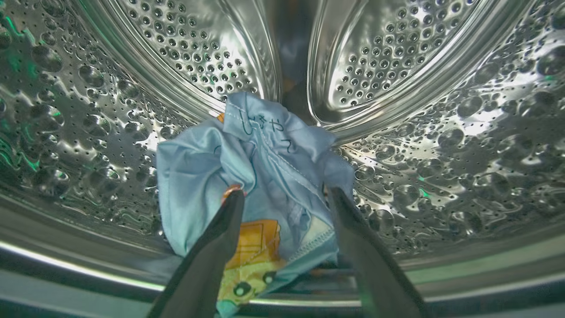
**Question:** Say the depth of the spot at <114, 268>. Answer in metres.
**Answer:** Around 0.113 m

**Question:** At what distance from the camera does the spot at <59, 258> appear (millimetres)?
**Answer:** Around 103 mm

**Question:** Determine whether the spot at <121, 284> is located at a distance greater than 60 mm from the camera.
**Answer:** Yes

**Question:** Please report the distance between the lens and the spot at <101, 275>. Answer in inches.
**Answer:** Around 4.2 in

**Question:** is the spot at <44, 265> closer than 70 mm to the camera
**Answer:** No

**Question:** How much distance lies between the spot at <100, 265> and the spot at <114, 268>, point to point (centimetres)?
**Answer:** Around 0.7 cm

